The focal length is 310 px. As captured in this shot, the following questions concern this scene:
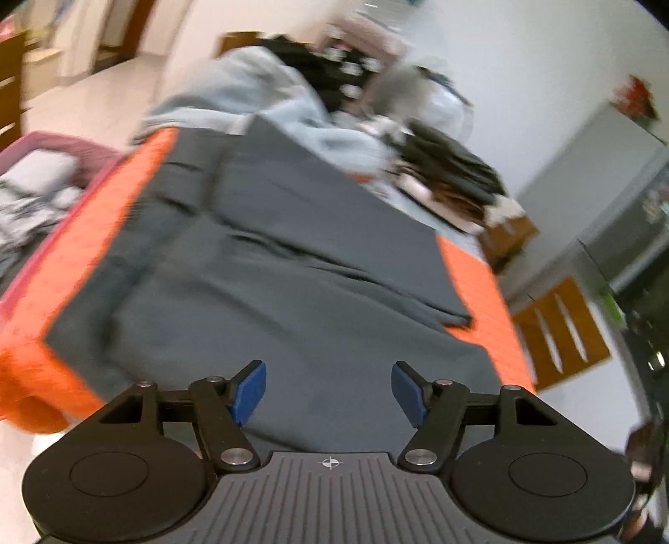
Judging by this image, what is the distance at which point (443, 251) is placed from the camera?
0.65 m

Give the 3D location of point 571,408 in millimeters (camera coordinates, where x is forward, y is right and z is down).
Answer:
(1303, 1386, 673)

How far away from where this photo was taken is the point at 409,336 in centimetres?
37.1

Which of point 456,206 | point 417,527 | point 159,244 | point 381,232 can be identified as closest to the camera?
point 417,527

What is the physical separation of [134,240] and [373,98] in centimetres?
112.8

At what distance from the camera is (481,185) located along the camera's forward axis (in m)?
0.69

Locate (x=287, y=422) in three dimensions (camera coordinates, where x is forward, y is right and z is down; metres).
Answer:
(0.234, -0.034, 0.105)

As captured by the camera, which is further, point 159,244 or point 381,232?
point 381,232

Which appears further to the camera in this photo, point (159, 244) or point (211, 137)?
point (211, 137)

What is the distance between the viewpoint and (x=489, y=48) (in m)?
0.90

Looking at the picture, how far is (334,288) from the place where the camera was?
13.63 inches

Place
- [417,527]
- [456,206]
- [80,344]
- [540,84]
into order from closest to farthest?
[417,527], [80,344], [456,206], [540,84]

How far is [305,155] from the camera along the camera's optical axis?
1.439 ft

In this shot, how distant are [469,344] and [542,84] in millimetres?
1414

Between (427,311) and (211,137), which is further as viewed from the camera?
(427,311)

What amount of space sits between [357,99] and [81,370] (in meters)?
1.13

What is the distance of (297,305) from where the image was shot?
12.26 inches

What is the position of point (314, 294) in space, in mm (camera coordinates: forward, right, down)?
(329, -17, 3)

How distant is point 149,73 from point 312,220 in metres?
3.23

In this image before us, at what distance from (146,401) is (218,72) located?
59.7cm

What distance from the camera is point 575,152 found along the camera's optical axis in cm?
111.3

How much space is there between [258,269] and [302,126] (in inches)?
12.96

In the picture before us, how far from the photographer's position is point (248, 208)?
352 millimetres
